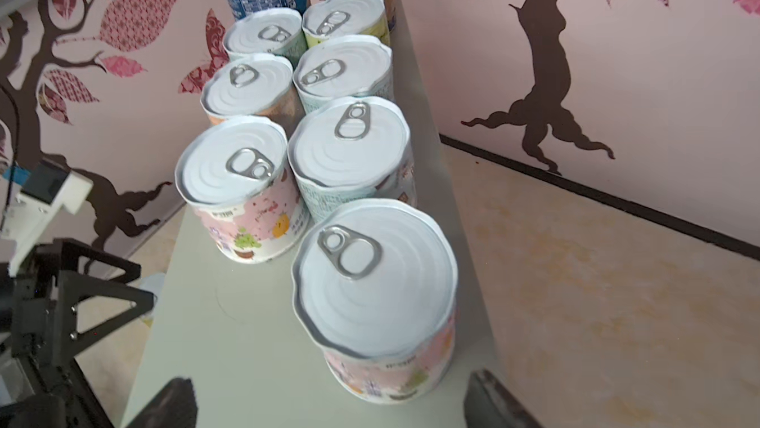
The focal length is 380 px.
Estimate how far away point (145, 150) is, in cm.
78.6
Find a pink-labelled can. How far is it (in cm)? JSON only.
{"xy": [380, 301], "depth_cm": 16.0}
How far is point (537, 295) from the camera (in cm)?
54.7
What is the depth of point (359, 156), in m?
0.22
